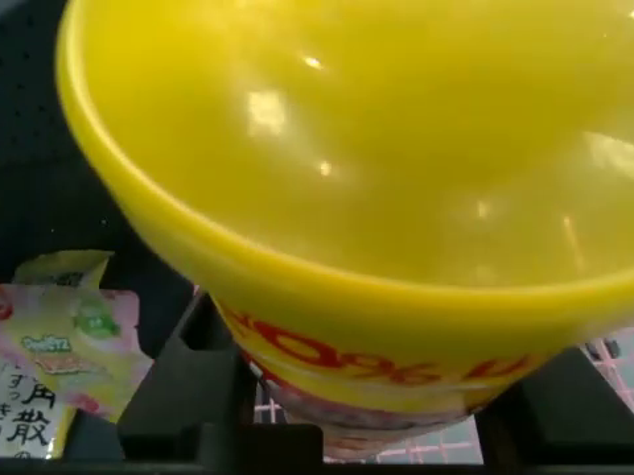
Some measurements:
[request] camera to point (53, 172) distance pls
A) 18.1 in B) 28.2 in
[reply] A
[request] Please report the distance between the lens and point (102, 326).
A) 12.3 in B) 7.8 in
[reply] A
[request] Point (13, 112): less than 6.7 in from camera?
A) Yes B) No
[reply] B
[request] camera to point (0, 81) distance pls
A) 24.1 in B) 68.3 in C) 40.6 in D) 14.3 in
[reply] D
[request] Guess how far point (82, 379) is from the lens.
A) 6.6 in B) 9.9 in C) 14.7 in D) 21.9 in
[reply] C
